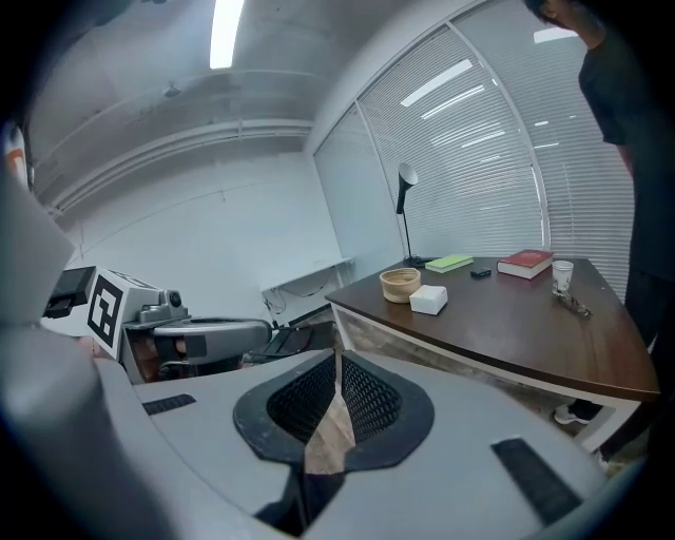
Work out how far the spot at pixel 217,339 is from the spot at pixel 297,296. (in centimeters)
204 cm
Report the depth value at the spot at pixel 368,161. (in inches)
54 in
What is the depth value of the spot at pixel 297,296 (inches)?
82 in
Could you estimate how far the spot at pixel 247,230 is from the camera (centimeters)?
186 cm
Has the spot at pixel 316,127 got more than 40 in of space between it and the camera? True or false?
true
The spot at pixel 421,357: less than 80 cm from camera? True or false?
false
